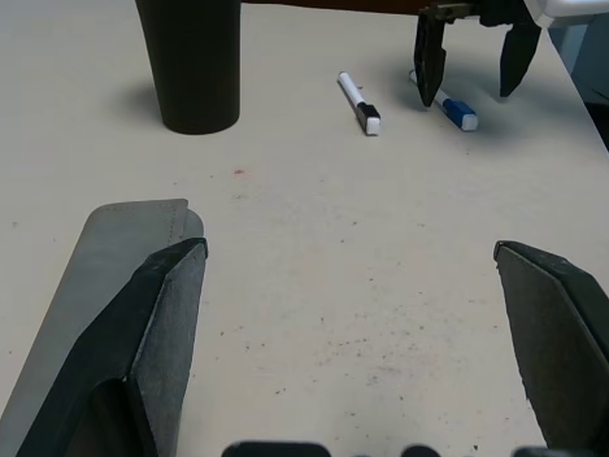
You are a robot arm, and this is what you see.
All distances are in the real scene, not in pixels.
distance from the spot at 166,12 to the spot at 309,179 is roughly 137 mm
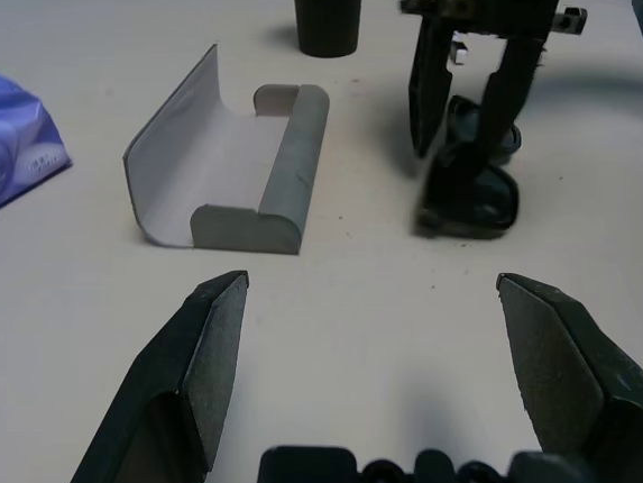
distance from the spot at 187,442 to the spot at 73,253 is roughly 185 mm
